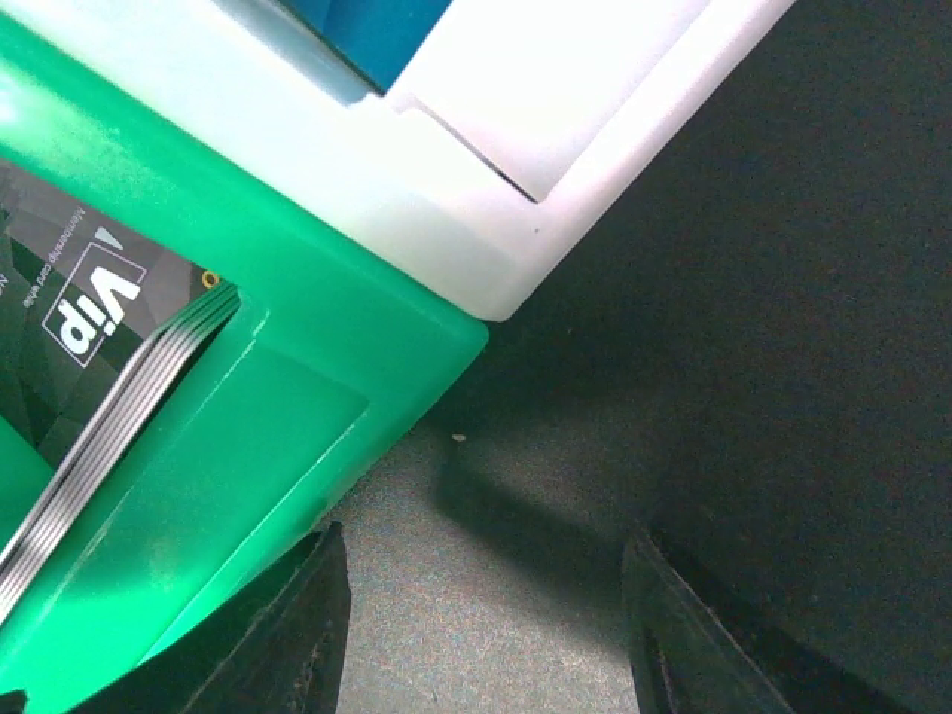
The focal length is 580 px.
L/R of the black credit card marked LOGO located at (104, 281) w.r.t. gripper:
Left.
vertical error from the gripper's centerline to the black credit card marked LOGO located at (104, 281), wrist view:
0.032 meters up.
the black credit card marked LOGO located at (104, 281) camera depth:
0.126 meters.
